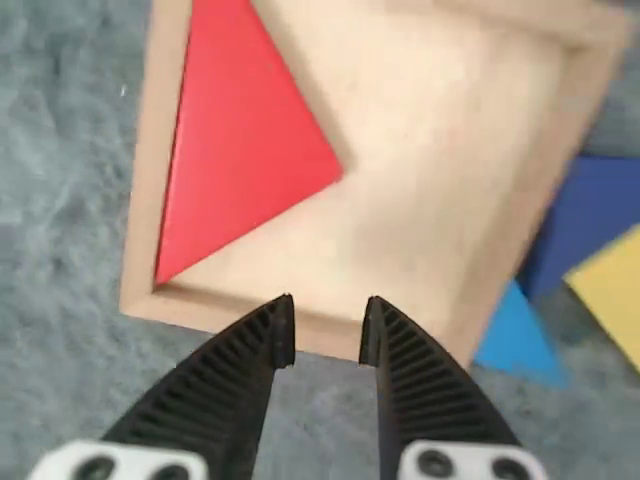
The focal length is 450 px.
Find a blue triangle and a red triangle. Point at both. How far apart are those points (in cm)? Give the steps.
Blue triangle: at (516, 347), depth ≈ 15.7 cm
Red triangle: at (252, 150), depth ≈ 13.2 cm
Offset across the image ≈ 10.8 cm
Depth offset = 15.7 - 13.2 = 2.5 cm
Total distance = √(offset across the image² + depth offset²) = √(10.8² + 2.5²) = 11.1 cm
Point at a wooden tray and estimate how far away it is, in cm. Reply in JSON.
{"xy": [454, 107], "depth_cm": 13.0}
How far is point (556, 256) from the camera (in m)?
0.14
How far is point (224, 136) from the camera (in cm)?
13.1
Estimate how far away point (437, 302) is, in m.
0.15
